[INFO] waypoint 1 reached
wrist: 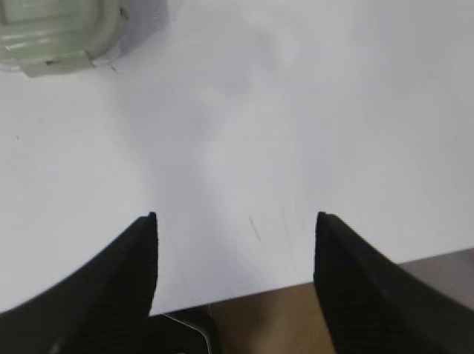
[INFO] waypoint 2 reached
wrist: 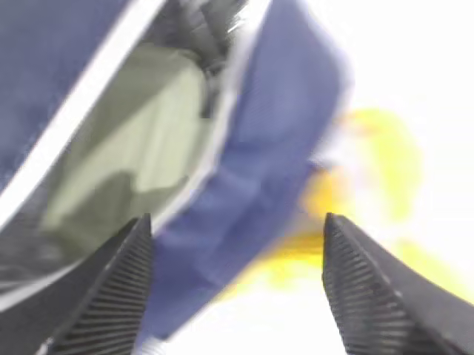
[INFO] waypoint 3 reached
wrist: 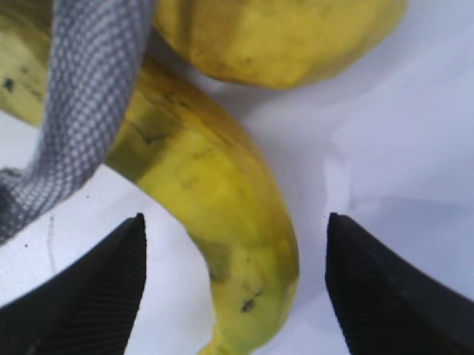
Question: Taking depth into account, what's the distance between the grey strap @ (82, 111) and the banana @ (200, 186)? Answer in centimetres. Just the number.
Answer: 3.7

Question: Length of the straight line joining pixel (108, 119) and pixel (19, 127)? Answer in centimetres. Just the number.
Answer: 7.6

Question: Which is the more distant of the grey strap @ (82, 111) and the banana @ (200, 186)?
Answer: banana

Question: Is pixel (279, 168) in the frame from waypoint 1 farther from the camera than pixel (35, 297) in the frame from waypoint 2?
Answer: Yes

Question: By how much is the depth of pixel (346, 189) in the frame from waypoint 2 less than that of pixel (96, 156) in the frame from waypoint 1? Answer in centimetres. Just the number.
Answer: 8.9

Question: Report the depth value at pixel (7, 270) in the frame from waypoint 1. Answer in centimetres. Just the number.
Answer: 29.4

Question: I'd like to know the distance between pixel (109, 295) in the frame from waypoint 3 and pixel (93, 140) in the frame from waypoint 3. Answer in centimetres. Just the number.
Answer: 3.9

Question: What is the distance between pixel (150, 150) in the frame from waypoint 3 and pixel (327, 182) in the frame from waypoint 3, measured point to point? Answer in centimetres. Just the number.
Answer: 7.5

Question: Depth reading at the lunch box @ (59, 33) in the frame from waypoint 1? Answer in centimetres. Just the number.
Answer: 24.7

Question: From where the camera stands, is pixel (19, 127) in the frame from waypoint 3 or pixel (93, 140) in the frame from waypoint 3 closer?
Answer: pixel (93, 140) in the frame from waypoint 3

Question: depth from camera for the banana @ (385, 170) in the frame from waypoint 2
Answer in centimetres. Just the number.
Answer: 20.6

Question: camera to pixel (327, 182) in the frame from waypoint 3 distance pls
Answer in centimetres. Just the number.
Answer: 14.2

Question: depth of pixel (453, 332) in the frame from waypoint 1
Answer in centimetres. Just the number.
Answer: 6.1

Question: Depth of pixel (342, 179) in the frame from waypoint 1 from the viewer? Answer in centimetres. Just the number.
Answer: 31.4

